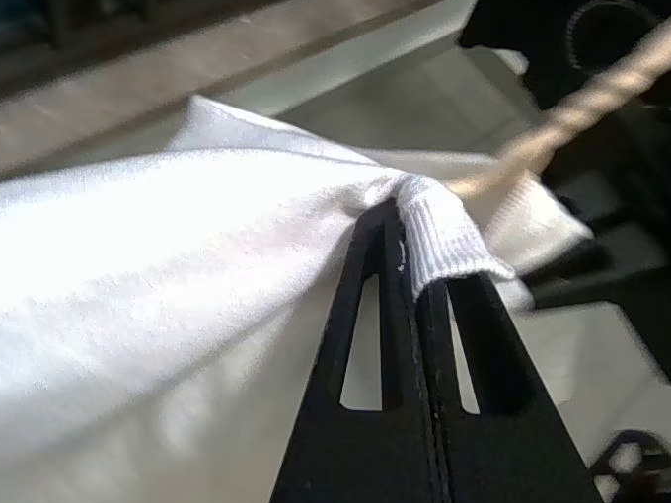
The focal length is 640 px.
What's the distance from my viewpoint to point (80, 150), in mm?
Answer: The camera is 896 mm from point (80, 150).
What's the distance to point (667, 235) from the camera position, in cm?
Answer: It's roughly 21.9 cm from the lens.
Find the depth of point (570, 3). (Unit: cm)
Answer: Maybe 66.8 cm.
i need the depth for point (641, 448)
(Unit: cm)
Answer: I'd estimate 66.8 cm.
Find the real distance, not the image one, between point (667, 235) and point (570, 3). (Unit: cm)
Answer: roughly 53.6 cm
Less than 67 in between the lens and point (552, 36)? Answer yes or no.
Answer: yes
